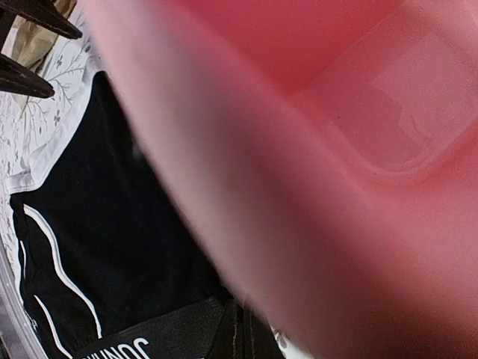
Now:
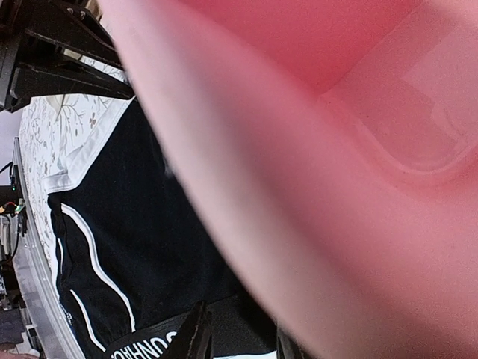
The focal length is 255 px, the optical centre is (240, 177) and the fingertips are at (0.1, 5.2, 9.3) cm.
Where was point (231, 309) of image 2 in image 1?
[201, 312]
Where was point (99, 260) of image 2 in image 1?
[62, 264]
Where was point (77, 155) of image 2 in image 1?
[40, 154]
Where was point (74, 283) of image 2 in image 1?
[37, 289]
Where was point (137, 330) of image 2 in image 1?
[103, 337]
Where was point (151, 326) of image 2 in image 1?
[118, 332]
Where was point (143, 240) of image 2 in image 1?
[107, 243]
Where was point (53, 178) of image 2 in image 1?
[16, 177]
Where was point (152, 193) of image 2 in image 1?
[116, 194]
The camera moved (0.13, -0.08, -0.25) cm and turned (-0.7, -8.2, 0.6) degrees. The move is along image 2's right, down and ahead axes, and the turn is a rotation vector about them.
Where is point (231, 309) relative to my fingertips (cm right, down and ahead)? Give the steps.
In image 1: (201, 312)
Lens distortion: too large to triangulate
Depth by eye ~ 10.7 cm
Right of the camera ~ -0.4 cm
Down from the camera ~ 6.0 cm
From the fingertips = (right, down, depth) - fingertips = (-0.4, 6.0, 10.7) - (0.1, 5.2, 9.3) = (-0.5, 0.8, 1.4) cm
If I closed now, would that point be between the fingertips? maybe
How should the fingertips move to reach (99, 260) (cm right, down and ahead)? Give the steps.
In image 1: (62, 264)
Lens distortion: too large to triangulate
Depth by eye ~ 17.5 cm
Right of the camera ~ -11.2 cm
Down from the camera ~ 6.6 cm
From the fingertips = (right, down, depth) - fingertips = (-11.2, 6.6, 17.5) - (0.1, 5.2, 9.3) = (-11.3, 1.4, 8.2) cm
If I closed now, would that point be between the fingertips? no
